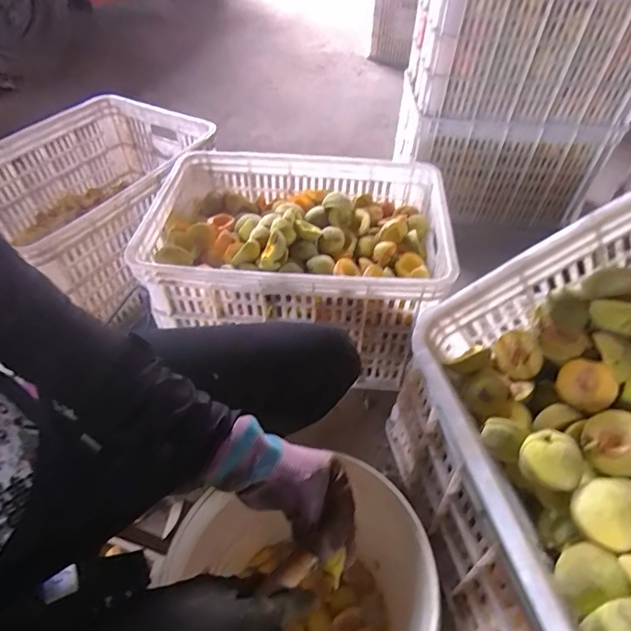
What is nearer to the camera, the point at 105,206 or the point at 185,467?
the point at 185,467

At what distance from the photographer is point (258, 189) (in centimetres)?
96.9

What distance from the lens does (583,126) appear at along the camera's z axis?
3.684 feet

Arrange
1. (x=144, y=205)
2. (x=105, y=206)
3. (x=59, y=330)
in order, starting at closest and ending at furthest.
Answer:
(x=59, y=330)
(x=105, y=206)
(x=144, y=205)

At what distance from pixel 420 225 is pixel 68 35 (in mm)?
2078

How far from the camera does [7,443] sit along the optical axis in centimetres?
32.0

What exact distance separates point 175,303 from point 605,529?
0.638m

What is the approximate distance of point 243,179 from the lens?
954mm

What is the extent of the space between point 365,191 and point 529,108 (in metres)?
0.545

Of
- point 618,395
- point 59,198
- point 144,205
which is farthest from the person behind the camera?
point 59,198

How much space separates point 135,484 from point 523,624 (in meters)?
0.412

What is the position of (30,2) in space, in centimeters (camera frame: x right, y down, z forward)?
(-122.9, -135.3, 191.4)

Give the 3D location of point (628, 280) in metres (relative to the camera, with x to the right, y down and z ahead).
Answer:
(0.304, -0.034, 0.432)

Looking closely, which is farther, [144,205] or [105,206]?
[144,205]

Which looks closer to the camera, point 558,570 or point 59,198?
point 558,570

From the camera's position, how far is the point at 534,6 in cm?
94.6

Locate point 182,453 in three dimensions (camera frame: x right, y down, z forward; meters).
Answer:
(-0.107, 0.111, 0.358)

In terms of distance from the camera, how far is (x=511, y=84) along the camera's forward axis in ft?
3.468

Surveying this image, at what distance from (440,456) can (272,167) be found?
659 mm

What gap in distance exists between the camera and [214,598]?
0.314 m

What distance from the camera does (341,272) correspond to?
0.699 metres

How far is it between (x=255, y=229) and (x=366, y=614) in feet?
2.008

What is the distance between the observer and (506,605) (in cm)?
47.9
